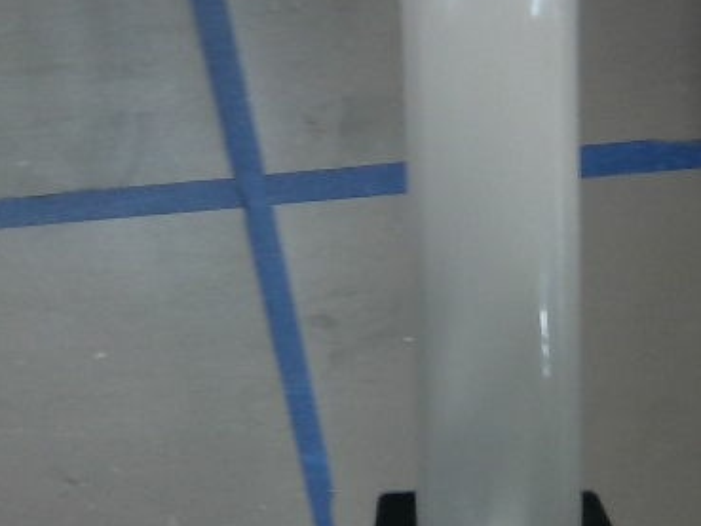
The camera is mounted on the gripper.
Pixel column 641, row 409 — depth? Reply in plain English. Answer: Approximately 283 millimetres.
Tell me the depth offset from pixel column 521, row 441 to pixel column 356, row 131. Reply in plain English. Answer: The gap is 129 millimetres.
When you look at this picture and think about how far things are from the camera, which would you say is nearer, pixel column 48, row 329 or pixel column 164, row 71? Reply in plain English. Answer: Pixel column 164, row 71 sits closer.
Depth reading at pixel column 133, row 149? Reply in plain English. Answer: About 263 millimetres from the camera.
